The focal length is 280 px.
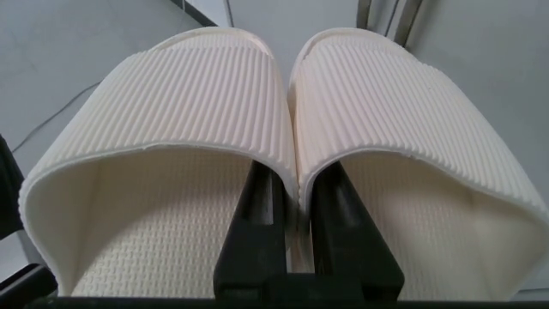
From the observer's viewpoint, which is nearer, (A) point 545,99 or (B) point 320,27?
(A) point 545,99

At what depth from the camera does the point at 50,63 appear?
126.5 cm

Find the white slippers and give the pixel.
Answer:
(292, 129)

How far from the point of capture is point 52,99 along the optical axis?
1175mm

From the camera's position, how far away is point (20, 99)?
119.4 cm

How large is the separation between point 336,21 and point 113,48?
1.262m

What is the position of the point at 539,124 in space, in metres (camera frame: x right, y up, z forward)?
(0.220, 0.024, 0.230)

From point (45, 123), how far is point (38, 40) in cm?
51.0

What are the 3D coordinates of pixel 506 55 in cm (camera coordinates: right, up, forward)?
(18.4, 7.7, 21.8)

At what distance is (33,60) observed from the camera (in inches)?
50.63

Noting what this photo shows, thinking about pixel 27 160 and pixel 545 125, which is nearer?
pixel 545 125

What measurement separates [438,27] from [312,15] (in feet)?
0.516

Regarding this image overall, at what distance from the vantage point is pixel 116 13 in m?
1.369

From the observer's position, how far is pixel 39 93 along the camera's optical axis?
3.925ft

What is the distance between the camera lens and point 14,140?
1.105 m

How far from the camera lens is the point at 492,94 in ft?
0.797

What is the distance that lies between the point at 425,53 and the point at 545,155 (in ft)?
0.442

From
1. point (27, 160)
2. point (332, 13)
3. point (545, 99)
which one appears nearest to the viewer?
point (545, 99)
